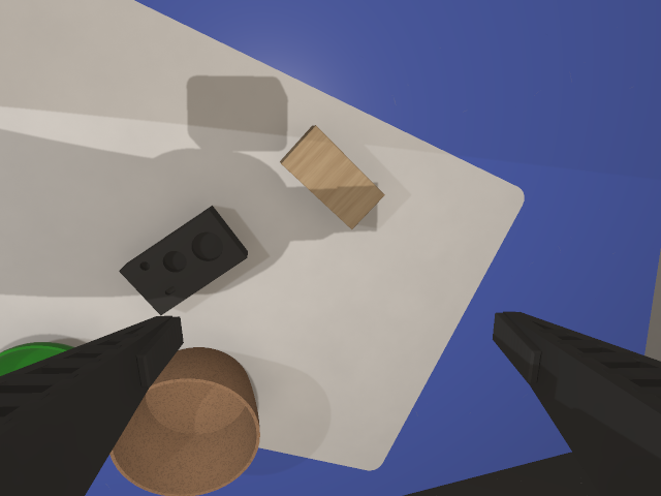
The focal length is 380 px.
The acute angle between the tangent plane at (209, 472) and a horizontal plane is 83 deg.
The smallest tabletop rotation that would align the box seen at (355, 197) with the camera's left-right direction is 44 deg.
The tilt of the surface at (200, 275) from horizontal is 0 deg.
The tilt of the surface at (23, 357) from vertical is 58 deg.
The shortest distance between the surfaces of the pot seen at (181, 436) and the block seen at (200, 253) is 47 millimetres.
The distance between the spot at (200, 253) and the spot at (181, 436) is 224 millimetres.
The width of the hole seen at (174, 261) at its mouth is 21 millimetres.
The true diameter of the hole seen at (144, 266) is 9 millimetres.
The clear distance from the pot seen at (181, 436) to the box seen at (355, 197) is 187 millimetres.
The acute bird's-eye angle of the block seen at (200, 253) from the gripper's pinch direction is 31 deg.
